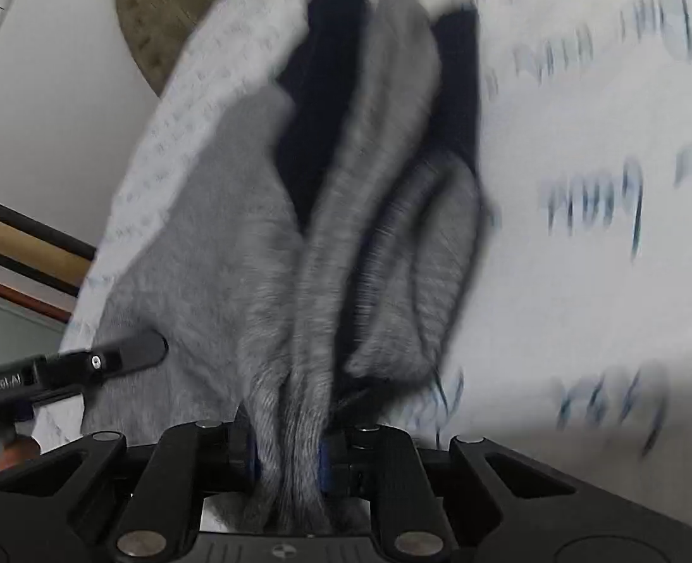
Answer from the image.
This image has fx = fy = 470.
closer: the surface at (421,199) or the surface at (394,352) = the surface at (394,352)
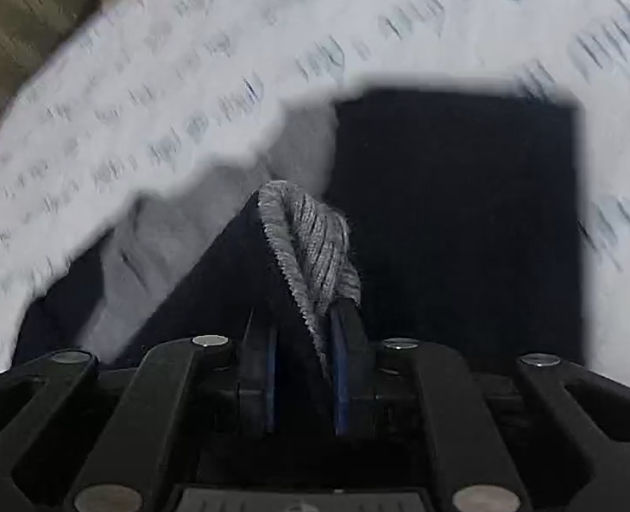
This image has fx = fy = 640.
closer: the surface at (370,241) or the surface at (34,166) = the surface at (370,241)
